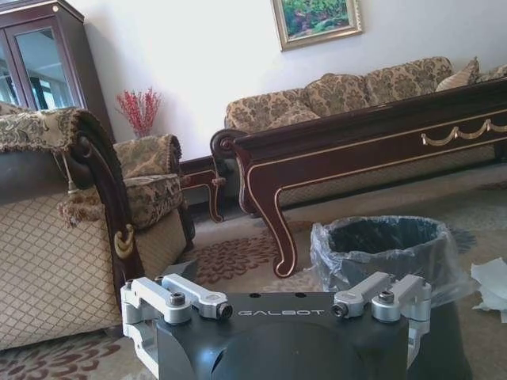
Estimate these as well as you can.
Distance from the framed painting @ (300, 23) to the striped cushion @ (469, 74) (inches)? 59.3 in
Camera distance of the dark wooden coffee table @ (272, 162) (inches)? 40.7 in
